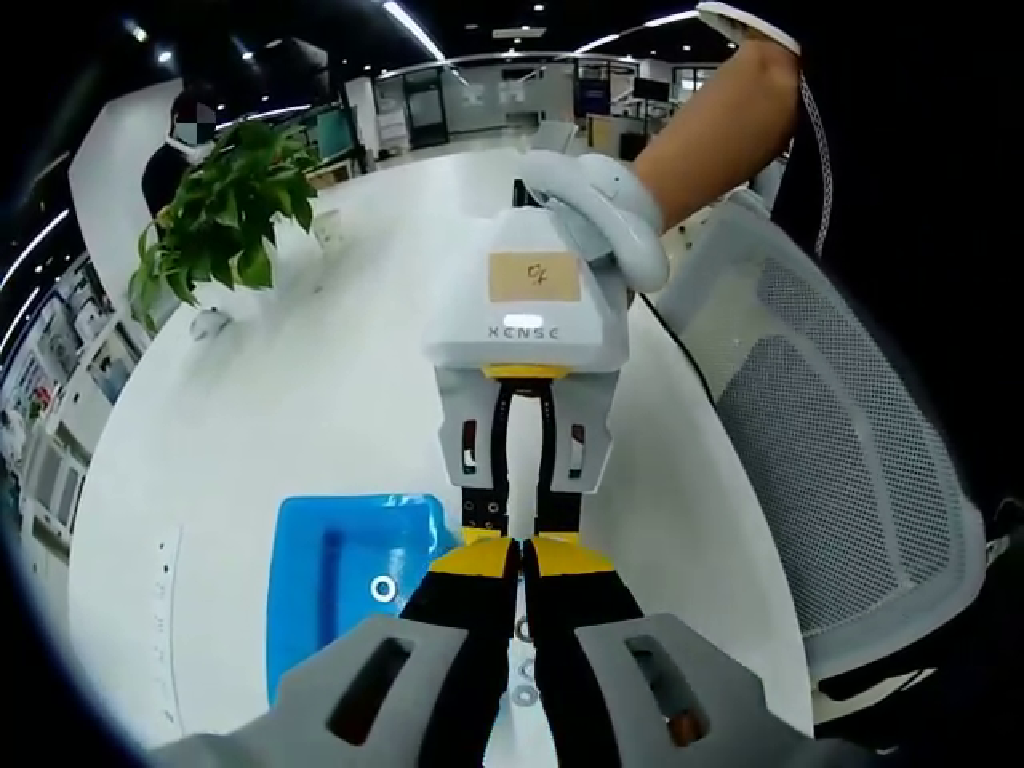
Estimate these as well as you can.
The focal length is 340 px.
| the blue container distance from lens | 8.3 inches |
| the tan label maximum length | 1.0 inches |
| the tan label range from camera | 3.6 inches |
